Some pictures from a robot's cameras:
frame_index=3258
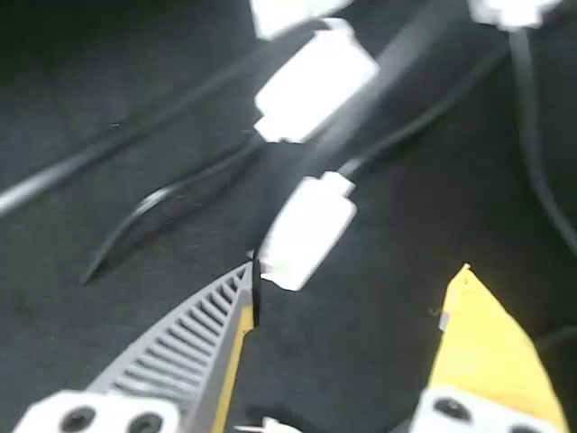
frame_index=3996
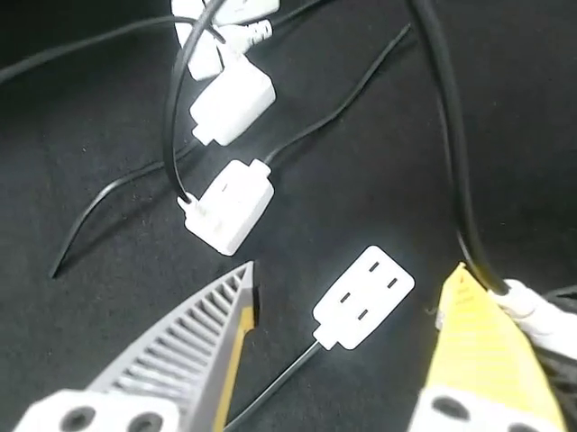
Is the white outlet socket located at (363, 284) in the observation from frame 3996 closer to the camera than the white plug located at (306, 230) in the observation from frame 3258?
no
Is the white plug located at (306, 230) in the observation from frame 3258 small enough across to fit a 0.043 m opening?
yes
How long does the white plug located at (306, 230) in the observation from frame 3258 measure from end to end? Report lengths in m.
about 0.059 m
